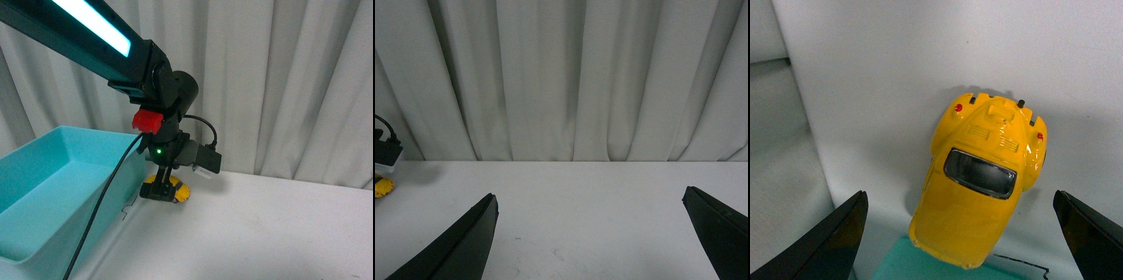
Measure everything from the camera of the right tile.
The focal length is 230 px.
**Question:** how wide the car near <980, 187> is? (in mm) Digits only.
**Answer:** 36

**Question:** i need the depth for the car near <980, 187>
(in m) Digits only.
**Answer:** 0.084

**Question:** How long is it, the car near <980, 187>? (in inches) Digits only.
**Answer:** 3.1

